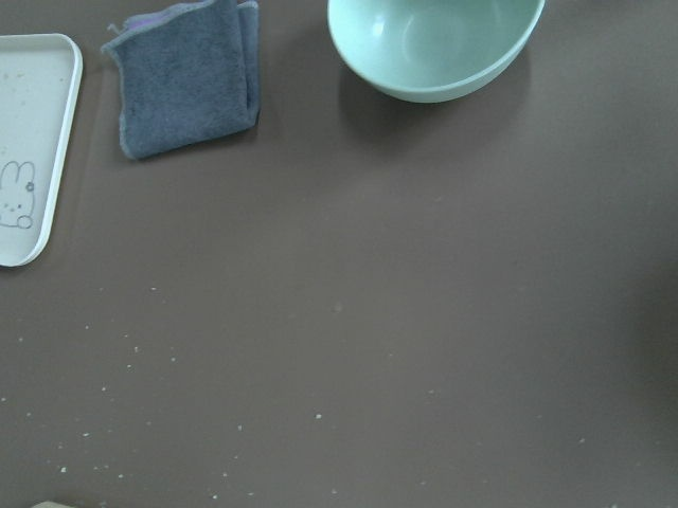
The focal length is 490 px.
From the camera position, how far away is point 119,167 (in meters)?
0.427

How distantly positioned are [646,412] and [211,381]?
29.0cm

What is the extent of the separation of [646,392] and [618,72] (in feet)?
0.657

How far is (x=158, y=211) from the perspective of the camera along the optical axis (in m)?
0.408

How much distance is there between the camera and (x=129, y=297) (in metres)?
0.405

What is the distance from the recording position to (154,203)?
0.410 meters

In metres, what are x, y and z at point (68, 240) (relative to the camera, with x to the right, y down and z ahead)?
(-0.240, -0.010, 0.433)

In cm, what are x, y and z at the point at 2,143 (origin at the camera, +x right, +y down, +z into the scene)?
(-32.7, -10.6, 47.3)

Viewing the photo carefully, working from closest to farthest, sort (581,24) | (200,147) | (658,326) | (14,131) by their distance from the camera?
(658,326)
(581,24)
(200,147)
(14,131)

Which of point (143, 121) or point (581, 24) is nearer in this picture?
point (581, 24)

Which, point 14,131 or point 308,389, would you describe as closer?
point 308,389

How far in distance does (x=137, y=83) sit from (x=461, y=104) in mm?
274

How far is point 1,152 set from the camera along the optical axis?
1.546 ft

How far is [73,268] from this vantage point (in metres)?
0.427

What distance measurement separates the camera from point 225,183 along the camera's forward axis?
0.392 m

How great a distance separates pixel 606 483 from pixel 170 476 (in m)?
0.300

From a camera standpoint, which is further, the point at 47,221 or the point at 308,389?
the point at 47,221

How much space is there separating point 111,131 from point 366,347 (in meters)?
0.297

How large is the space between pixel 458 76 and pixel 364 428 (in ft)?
0.817

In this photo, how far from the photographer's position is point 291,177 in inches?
14.77

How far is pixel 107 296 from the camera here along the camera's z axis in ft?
1.351

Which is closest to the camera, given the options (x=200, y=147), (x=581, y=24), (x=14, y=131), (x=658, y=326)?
(x=658, y=326)

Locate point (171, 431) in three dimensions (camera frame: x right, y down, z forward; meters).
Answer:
(-0.130, 0.138, 0.376)
